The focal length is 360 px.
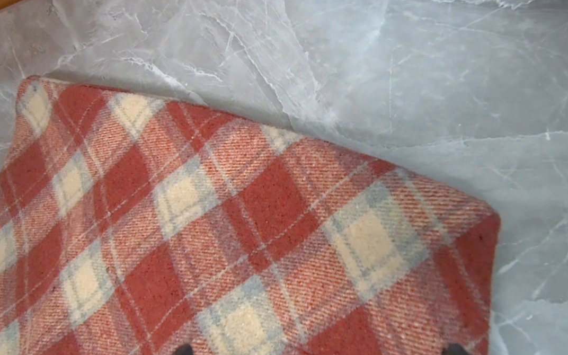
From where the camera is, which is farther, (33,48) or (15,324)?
(33,48)

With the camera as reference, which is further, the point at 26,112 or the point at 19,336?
the point at 26,112

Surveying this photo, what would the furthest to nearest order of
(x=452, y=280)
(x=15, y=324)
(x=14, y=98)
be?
(x=14, y=98), (x=15, y=324), (x=452, y=280)

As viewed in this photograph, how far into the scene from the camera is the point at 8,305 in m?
0.315

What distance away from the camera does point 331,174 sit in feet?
0.678

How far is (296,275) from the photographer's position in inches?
8.22

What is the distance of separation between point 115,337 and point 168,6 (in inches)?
10.37

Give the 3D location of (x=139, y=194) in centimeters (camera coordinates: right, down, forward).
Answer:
(-10.6, 1.1, 27.8)

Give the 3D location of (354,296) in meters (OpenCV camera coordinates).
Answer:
(0.038, 0.058, 0.188)

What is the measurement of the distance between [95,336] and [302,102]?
0.676ft

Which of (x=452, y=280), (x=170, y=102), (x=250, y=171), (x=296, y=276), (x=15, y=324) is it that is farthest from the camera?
(x=15, y=324)

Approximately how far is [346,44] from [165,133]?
0.147m

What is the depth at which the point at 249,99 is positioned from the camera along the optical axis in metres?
0.271

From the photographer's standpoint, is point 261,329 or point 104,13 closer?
point 261,329

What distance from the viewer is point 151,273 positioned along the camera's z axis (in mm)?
250

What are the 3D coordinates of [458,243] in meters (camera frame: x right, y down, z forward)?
(0.084, 0.030, 0.166)

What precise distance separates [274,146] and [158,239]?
10.1 cm

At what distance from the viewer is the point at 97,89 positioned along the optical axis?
31.9cm

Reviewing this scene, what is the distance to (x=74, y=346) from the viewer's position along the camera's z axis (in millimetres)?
266

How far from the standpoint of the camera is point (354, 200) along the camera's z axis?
0.196 metres

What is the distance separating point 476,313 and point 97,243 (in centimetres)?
25.9

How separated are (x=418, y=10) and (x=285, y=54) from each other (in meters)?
0.098

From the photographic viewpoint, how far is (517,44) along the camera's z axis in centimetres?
19.0
